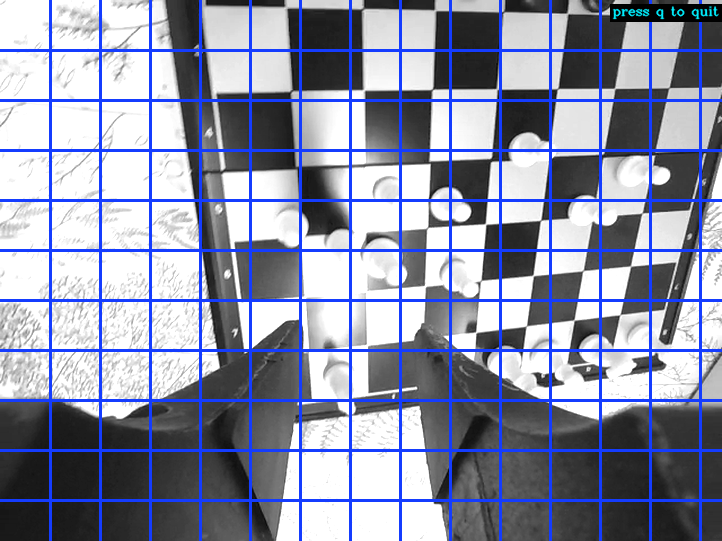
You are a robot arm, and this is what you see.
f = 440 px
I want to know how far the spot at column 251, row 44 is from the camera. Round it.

18 cm

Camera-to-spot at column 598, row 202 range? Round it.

23 cm

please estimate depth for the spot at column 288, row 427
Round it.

12 cm

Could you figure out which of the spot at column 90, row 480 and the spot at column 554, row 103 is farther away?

The spot at column 554, row 103

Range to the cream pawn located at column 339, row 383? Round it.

23 cm

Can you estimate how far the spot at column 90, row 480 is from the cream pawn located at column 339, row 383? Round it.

19 cm

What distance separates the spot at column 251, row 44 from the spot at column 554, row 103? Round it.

14 cm

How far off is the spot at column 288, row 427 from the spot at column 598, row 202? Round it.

20 cm

